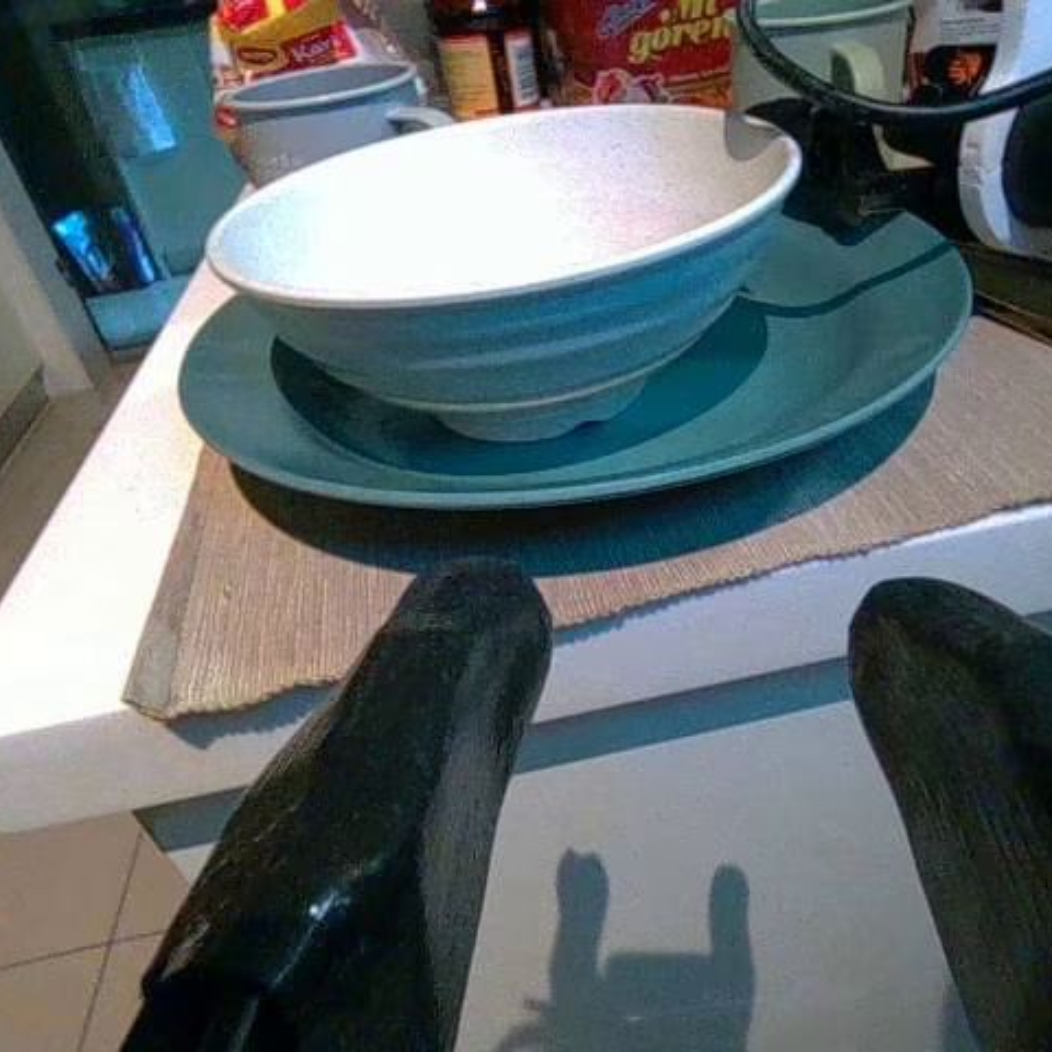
Judging by the image, how wide do you think the bowl at (518,296) is? Roughly 4.5 inches
